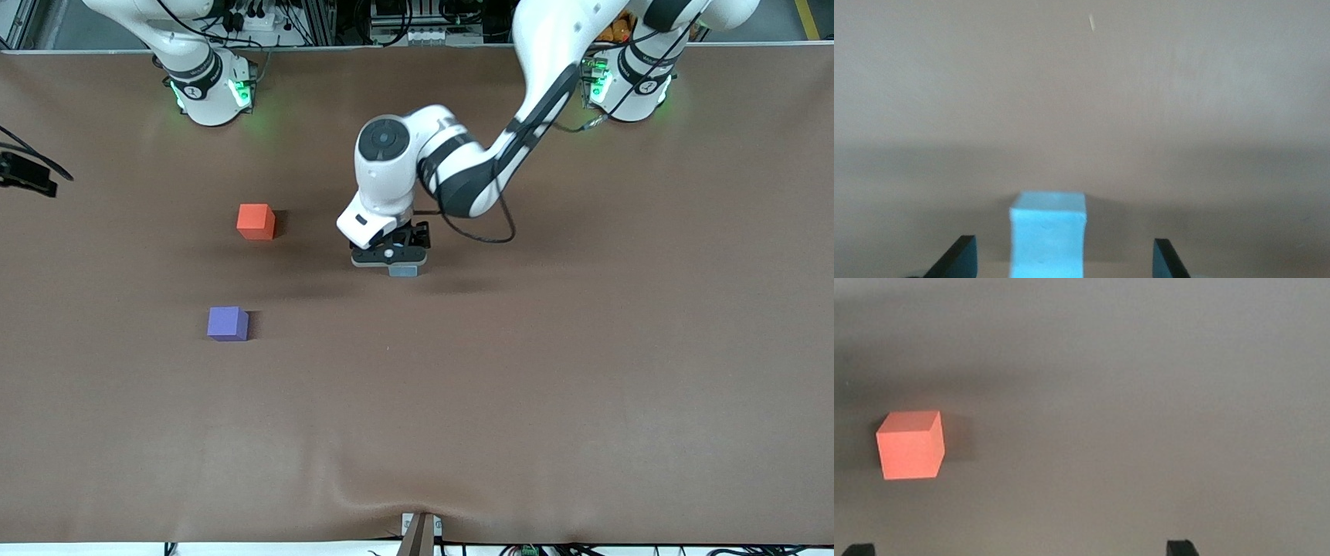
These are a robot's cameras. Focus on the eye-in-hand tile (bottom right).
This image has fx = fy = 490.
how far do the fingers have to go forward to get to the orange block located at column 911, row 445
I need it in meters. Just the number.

0.390

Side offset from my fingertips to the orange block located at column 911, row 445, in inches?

left by 5.8

